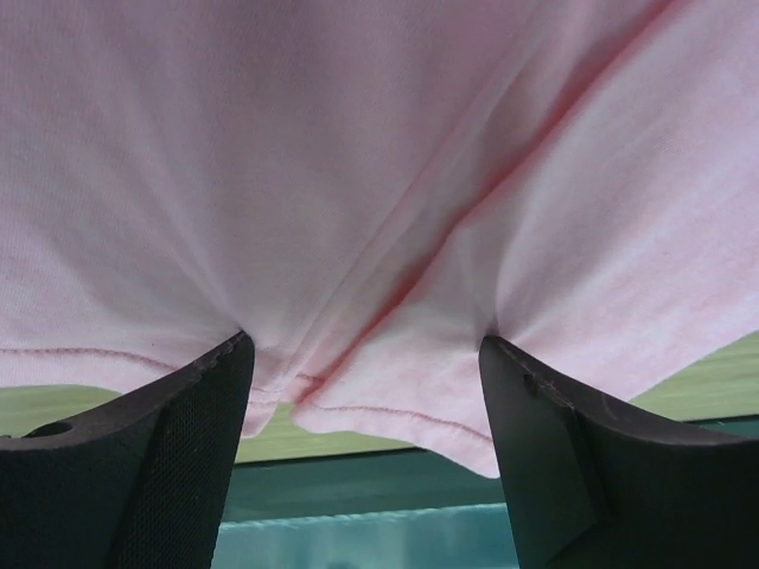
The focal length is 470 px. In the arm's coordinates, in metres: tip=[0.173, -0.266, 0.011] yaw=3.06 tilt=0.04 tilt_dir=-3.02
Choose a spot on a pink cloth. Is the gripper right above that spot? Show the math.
Pink cloth: at (368, 184)
Going straight down, the gripper lands at: (370, 344)
Error right in the picture ≈ 0.001 m
Error up in the picture ≈ 0.060 m
Picture right, in the arm's axes = (cos(yaw), sin(yaw)) = (cos(3.06), sin(3.06)) = (-0.997, 0.082)
Picture up, in the arm's axes = (-sin(yaw), cos(yaw)) = (-0.082, -0.997)
Move = error right × picture right + error up × picture up = 0.001 × (-0.997, 0.082) + 0.060 × (-0.082, -0.997) = (-0.006, -0.060) m
New position = tip + move = (0.173, -0.266) + (-0.006, -0.060) = (0.167, -0.326) m
Distance to move = √((-0.006)² + (-0.060)²) = 0.060 m
Lined up (within 0.02 m)? 0.060 ≥ 0.02, so no
